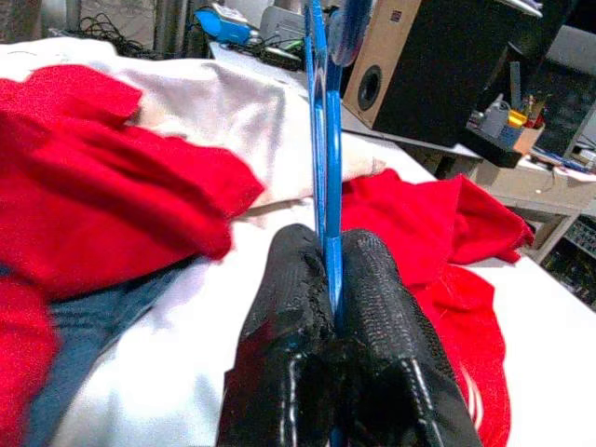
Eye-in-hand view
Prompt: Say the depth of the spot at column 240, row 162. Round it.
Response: ~10 in

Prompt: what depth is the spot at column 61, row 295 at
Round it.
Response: ~7 in

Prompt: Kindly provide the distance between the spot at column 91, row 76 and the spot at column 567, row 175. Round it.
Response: ~54 in

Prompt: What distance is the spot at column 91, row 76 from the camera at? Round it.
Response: ~11 in

